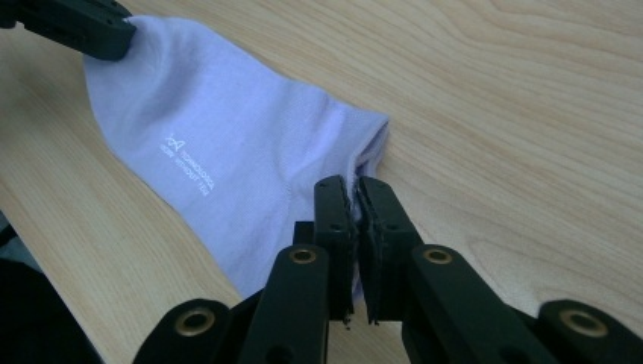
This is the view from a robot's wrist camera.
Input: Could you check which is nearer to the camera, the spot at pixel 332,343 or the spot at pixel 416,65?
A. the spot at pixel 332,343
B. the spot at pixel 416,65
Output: A.
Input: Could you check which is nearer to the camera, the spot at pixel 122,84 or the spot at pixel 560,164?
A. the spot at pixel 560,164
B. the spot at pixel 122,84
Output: A.
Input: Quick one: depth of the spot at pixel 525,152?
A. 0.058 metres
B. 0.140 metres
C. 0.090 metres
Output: B.
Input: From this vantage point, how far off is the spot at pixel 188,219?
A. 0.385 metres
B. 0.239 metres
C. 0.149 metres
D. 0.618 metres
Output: C.
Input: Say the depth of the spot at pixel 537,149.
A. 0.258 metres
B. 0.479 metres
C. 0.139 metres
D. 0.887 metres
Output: C.
